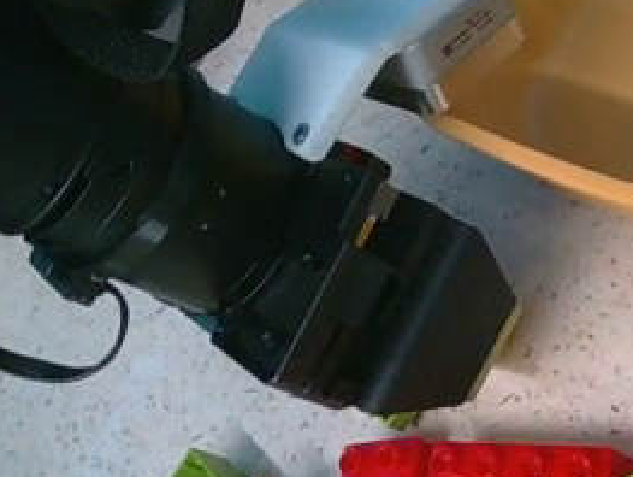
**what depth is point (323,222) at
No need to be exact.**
roughly 10 inches

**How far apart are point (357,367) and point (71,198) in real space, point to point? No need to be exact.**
roughly 4 inches

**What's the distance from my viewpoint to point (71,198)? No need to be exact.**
roughly 9 inches

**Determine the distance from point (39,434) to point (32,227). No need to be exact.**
roughly 11 inches

